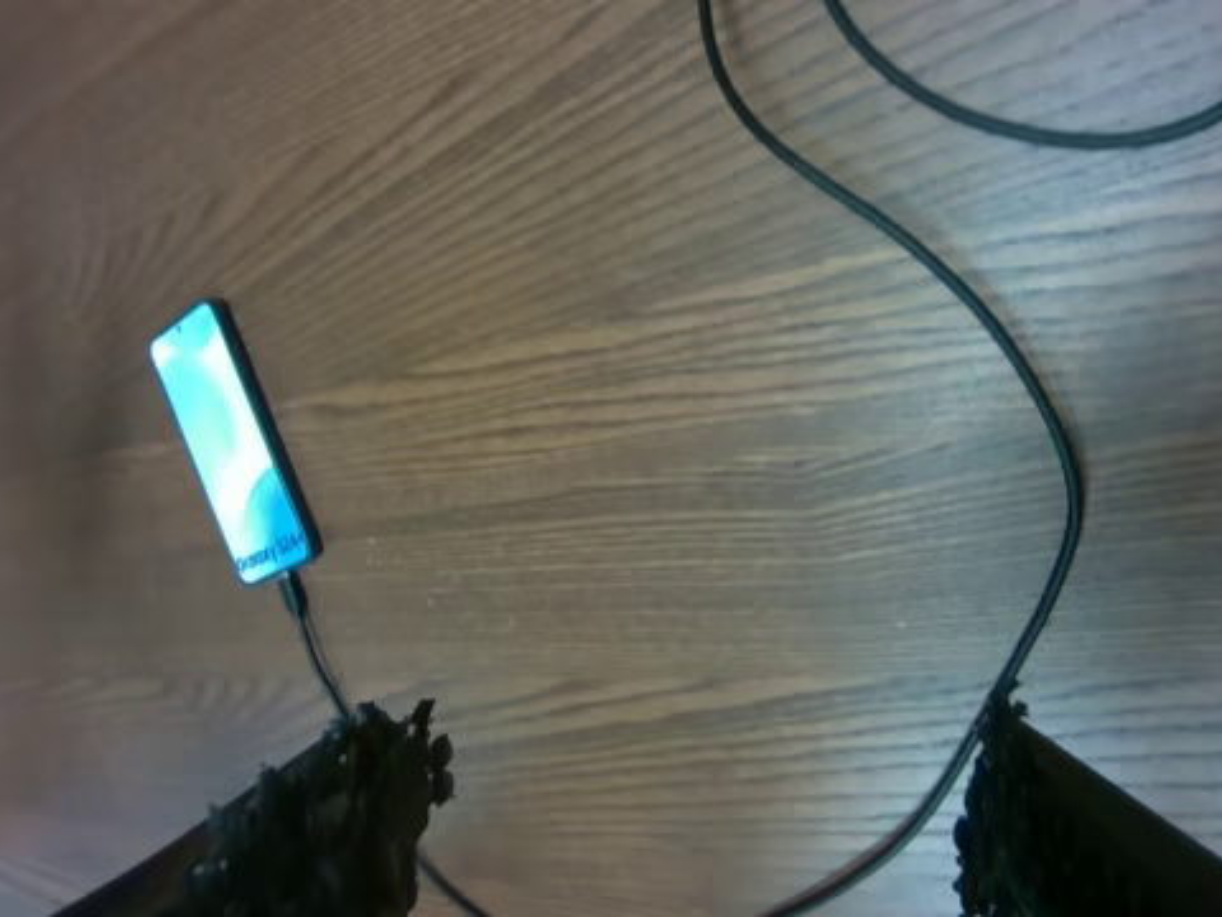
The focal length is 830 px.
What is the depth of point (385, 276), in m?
0.407
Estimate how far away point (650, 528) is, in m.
0.366
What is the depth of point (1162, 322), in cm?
26.4
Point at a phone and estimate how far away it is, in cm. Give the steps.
Pixel: (235, 447)
Endpoints: (183, 317), (286, 572)
Span in pixels = √((286 - 183)² + (572 - 317)²) = 275 px
True span ≈ 15.7 cm
Distance = focal length × true span / span in pixels = 830 × 15.7 / 275 = 47.4 cm
